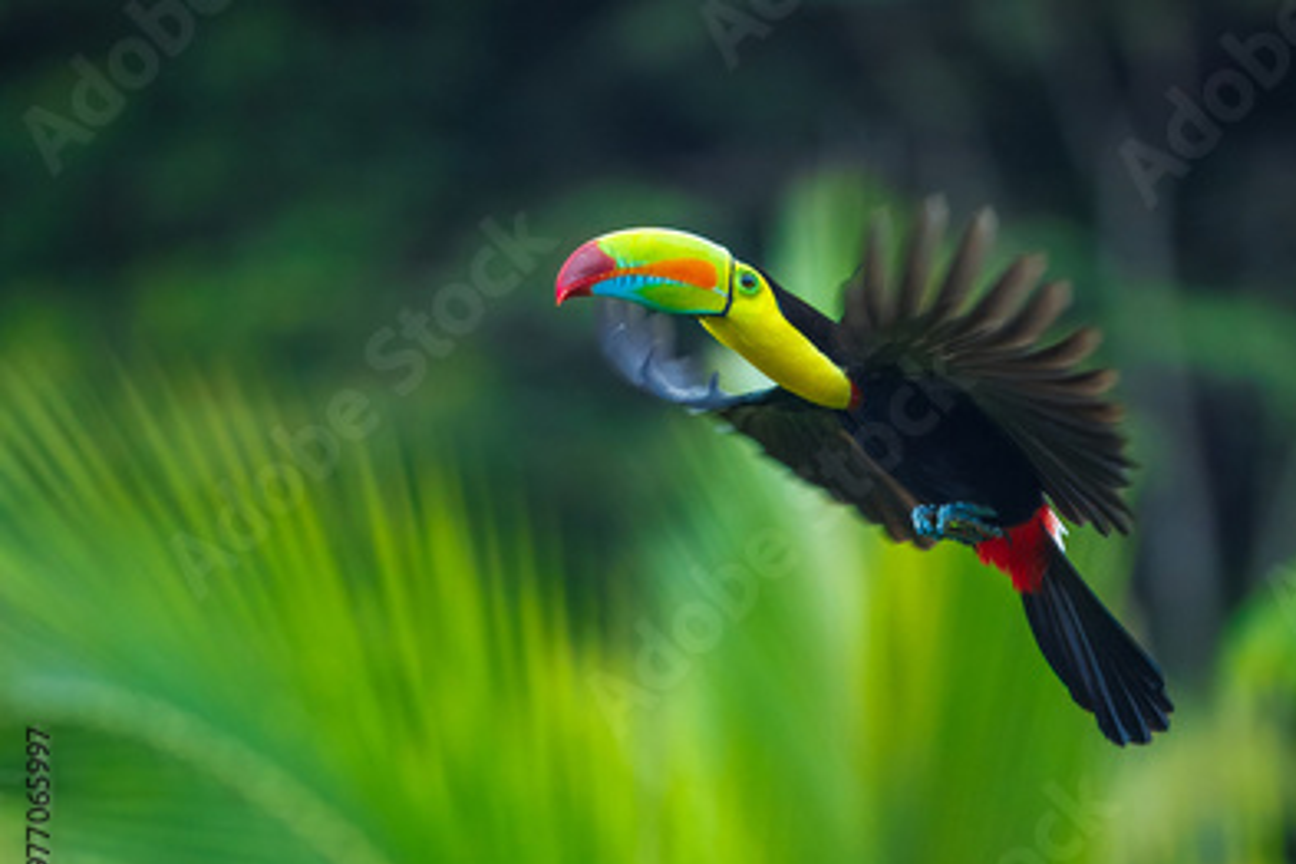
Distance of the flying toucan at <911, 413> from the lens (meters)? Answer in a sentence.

From the viewpoint of this photo, the flying toucan at <911, 413> is 2.02 metres away.

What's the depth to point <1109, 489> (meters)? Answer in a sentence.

The distance from the camera to point <1109, 489> is 1.94 metres.

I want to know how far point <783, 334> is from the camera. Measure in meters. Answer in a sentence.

Point <783, 334> appears at a camera distance of 1.99 metres.

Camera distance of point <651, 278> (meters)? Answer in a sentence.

From the lens, point <651, 278> is about 2.01 metres away.

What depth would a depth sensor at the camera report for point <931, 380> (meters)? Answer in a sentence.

From the viewpoint of this photo, point <931, 380> is 2.02 metres away.

